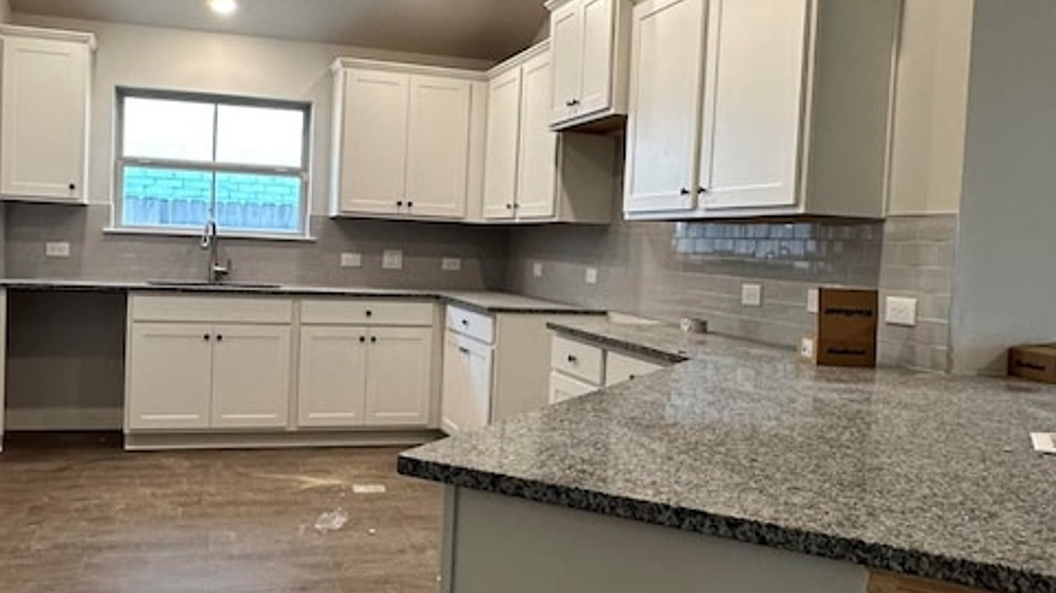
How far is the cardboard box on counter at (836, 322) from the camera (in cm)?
265.8
